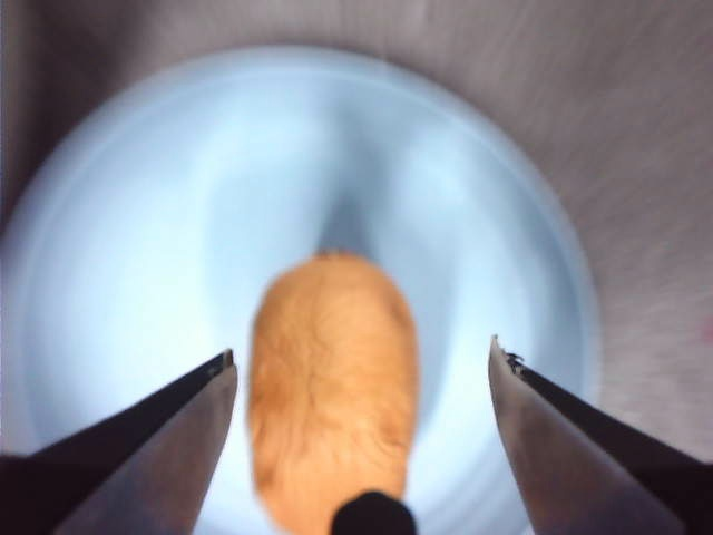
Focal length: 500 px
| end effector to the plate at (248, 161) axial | 6.2 cm. |
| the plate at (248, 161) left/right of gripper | Left. |
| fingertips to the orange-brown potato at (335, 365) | 0.8 cm. |
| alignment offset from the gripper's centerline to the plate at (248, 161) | Left by 4.0 cm; up by 4.3 cm. |
